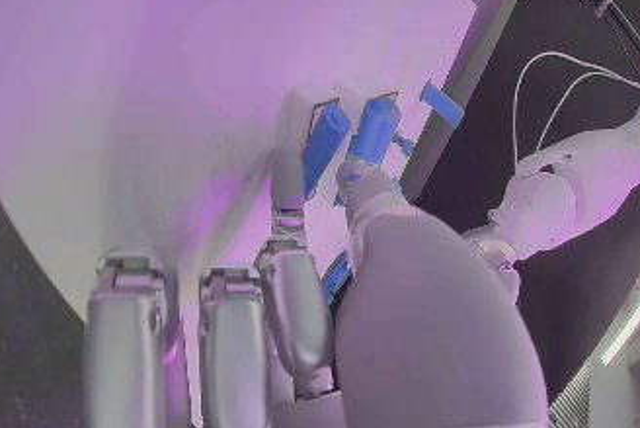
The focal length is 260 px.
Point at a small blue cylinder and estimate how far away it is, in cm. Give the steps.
Position in the image: (371, 143)
Endpoints: (360, 123), (393, 136)
Size in pixels = sqrt((393 - 360)**2 + (136 - 123)**2) = 35 px
Physical size ~ 2.0 cm
Depth = focal length * physical size / size in pixels = 260 * 2.0 / 35 = 14.9 cm
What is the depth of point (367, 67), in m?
0.143
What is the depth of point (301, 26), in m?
0.090
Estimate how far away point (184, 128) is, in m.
0.076
